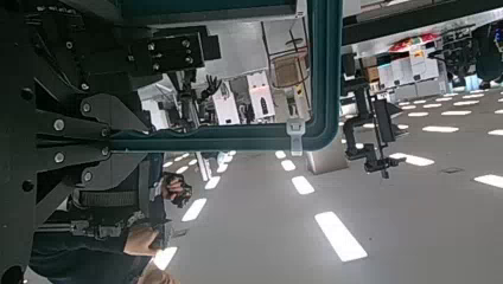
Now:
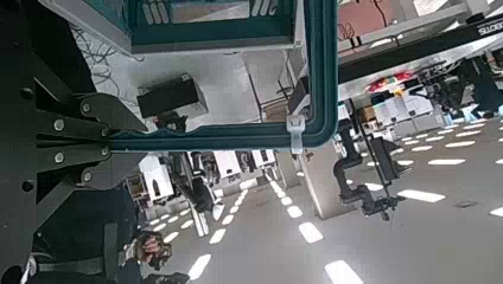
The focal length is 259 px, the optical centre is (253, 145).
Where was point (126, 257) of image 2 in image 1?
[155, 193]
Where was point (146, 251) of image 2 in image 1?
[170, 190]
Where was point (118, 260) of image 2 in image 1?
[149, 195]
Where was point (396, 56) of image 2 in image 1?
[429, 15]
